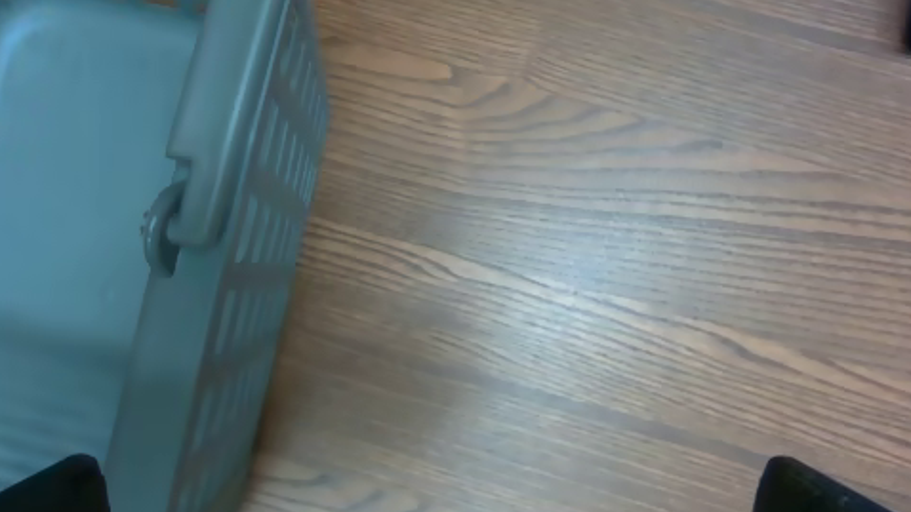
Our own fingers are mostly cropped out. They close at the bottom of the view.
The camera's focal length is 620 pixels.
Question: Estimate the distance between the camera and the basket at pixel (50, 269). Give it in inches. Round it.
Answer: 16 in

Question: lateral offset of the basket from the gripper fingers? Give it in inches. Round it.
Answer: left: 10 in

